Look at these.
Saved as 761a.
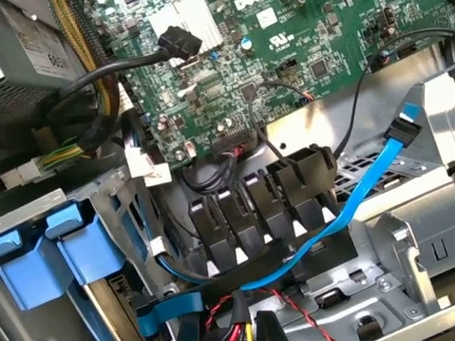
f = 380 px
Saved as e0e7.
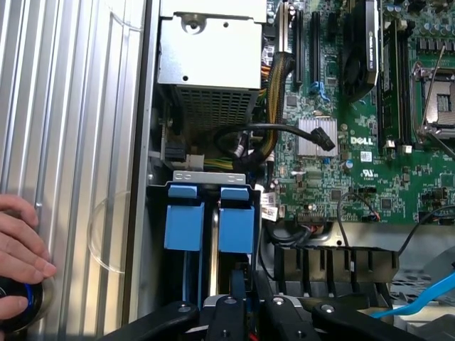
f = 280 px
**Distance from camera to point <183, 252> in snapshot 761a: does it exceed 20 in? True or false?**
false

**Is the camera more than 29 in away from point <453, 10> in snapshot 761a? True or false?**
false

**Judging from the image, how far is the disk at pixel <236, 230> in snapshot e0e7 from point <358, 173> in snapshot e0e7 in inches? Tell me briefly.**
approx 8.2 in

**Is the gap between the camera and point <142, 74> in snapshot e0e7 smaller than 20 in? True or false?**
true

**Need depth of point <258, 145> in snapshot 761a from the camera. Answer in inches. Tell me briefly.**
Estimated at 12.8 in.

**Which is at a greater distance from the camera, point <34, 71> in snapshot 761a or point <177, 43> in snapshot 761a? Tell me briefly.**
Point <177, 43> in snapshot 761a.

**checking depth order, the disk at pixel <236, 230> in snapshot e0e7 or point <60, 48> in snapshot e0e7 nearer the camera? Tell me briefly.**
The disk at pixel <236, 230> in snapshot e0e7 is closest.

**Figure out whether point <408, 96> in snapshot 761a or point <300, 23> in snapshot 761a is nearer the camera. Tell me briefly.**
Point <408, 96> in snapshot 761a is closer.

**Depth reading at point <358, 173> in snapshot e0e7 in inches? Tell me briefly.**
Looks like 12.4 in.

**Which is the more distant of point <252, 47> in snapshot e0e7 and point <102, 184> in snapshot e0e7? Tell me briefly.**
Point <102, 184> in snapshot e0e7 is more distant.

